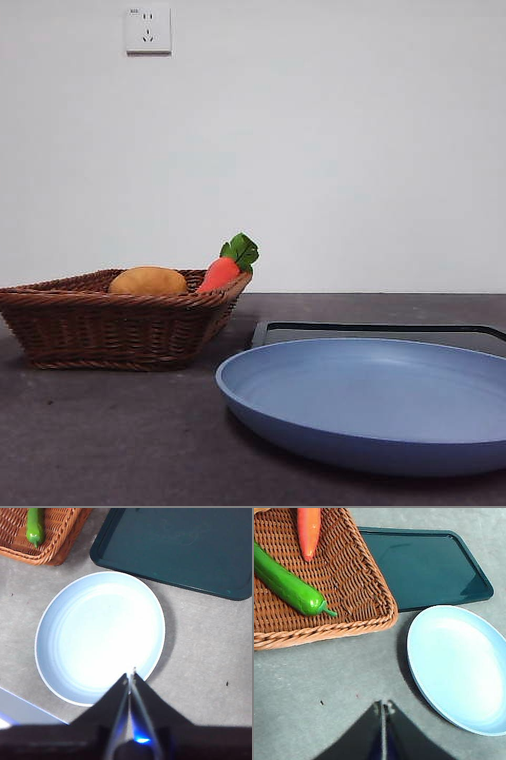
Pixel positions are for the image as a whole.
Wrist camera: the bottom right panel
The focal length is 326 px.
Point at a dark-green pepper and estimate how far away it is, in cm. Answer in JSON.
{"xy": [278, 579], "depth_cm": 36.4}
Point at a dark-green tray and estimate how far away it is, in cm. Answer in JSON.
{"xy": [425, 566], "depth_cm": 55.3}
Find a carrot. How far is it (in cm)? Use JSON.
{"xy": [309, 512], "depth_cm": 42.8}
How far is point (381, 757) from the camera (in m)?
0.125
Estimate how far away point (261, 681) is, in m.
0.339
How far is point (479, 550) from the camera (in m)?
0.668
